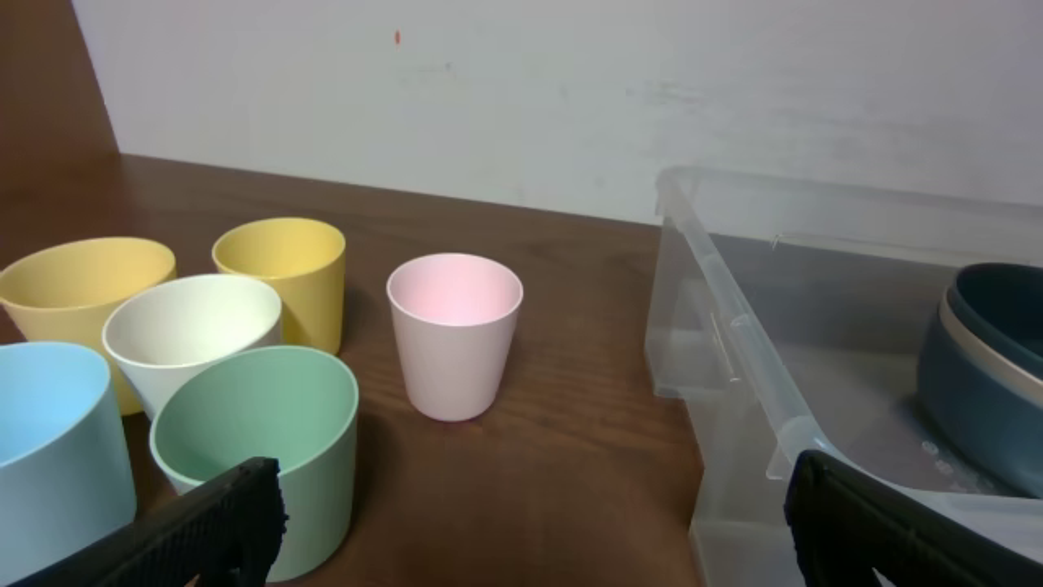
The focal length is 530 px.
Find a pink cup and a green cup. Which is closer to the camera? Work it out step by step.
Pink cup: at (453, 292), depth ~ 34.2 cm
Green cup: at (269, 405), depth ~ 25.4 cm
Compare the depths: 25.4 < 34.2
Closer to the camera: green cup
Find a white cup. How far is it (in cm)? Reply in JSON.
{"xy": [204, 317], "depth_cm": 29.1}
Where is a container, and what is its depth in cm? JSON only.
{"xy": [799, 292], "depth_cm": 40.0}
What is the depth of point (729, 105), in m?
0.535
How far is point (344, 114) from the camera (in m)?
0.593
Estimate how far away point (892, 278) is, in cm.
38.7
